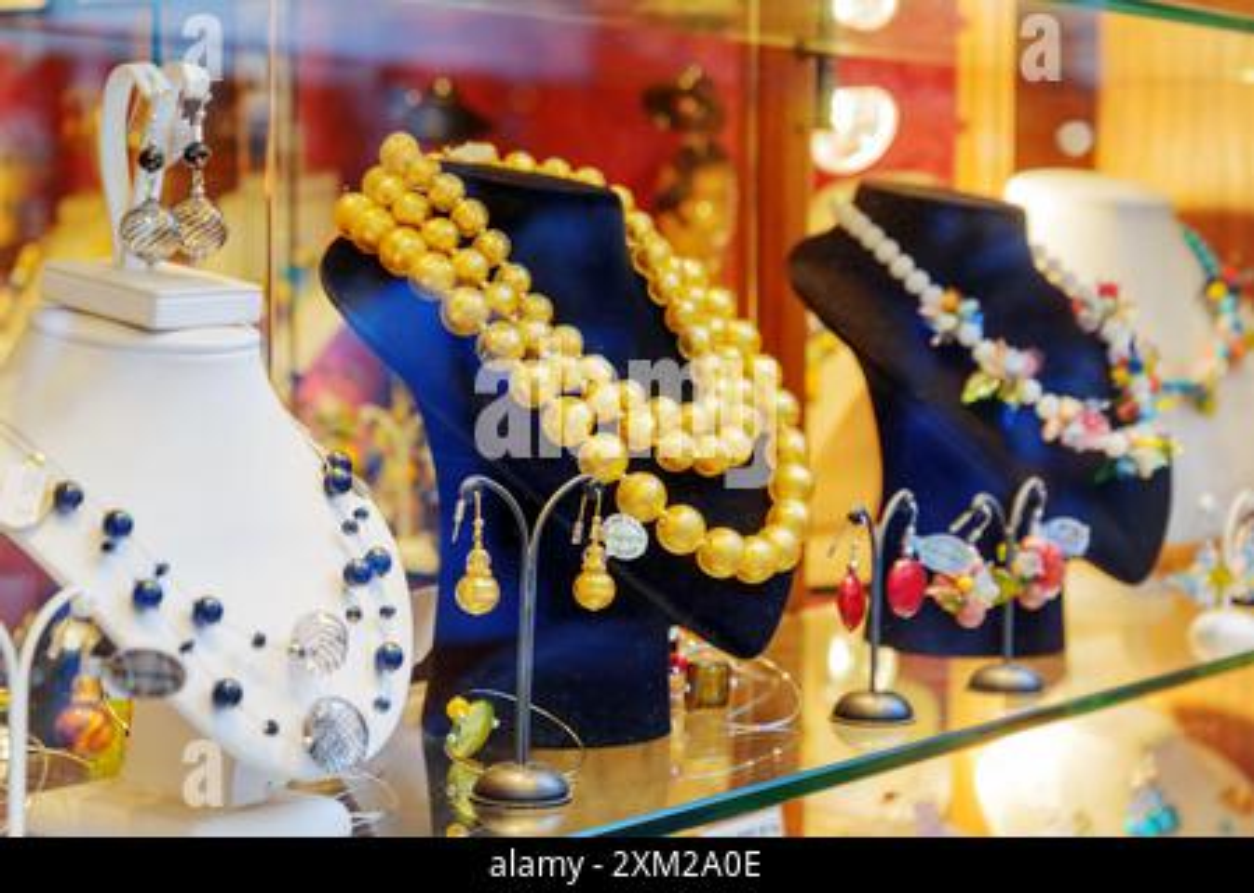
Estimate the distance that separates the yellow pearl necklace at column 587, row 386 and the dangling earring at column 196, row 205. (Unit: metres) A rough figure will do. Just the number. 0.16
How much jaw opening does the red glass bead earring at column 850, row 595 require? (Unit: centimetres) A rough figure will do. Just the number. 1
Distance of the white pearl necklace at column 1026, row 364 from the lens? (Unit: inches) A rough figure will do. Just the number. 48
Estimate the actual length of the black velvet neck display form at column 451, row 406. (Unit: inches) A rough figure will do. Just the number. 8
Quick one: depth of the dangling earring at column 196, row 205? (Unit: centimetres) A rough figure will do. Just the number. 94
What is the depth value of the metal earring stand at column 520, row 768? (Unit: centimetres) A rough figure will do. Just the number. 99
